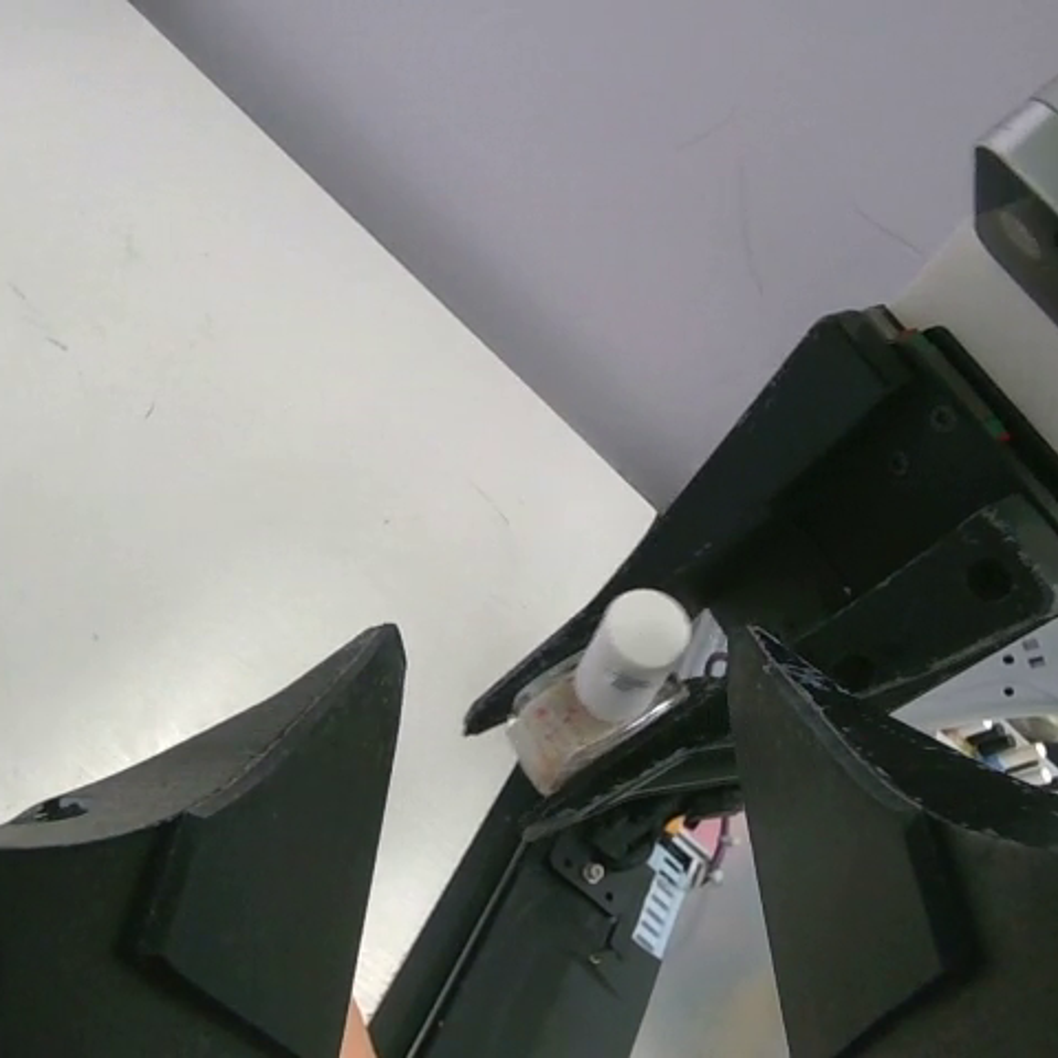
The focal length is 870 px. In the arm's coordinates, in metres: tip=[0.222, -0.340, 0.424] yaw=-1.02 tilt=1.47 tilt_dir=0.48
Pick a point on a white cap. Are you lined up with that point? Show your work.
White cap: at (640, 640)
Where the gripper would land if lowered straight down: (115, 929)
Offset right in the image ≈ 0.016 m
Offset up in the image ≈ 0.004 m
Image right, in the arm's axes = (cos(yaw), sin(yaw)) = (cos(-1.02), sin(-1.02)) = (0.523, -0.852)
Image up, in the arm's axes = (-sin(yaw), cos(yaw)) = (0.852, 0.523)
Move = offset right * image right + offset up * image up = 0.016 * (0.523, -0.852) + 0.004 * (0.852, 0.523) = (0.012, -0.012) m
Target = tip + move = (0.222, -0.340) + (0.012, -0.012) = (0.234, -0.352) m
Length of the move = sqrt(0.012^2 + (-0.012)^2) = 0.017 m
Lined up (within 0.02 m)? 0.017 < 0.02, so yes
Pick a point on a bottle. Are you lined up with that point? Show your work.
Bottle: at (576, 710)
Where the gripper would land if lowered straight down: (115, 929)
Offset right in the image ≈ 0.022 m
Offset up in the image ≈ 0.002 m
Image right, in the arm's axes = (cos(yaw), sin(yaw)) = (cos(-1.02), sin(-1.02)) = (0.523, -0.852)
Image up, in the arm's axes = (-sin(yaw), cos(yaw)) = (0.852, 0.523)
Move = offset right * image right + offset up * image up = 0.022 * (0.523, -0.852) + 0.002 * (0.852, 0.523) = (0.013, -0.018) m
Target = tip + move = (0.222, -0.340) + (0.013, -0.018) = (0.235, -0.358) m
Length of the move = sqrt(0.013^2 + (-0.018)^2) = 0.022 m
Lined up (within 0.02 m)? 0.022 >= 0.02, so no
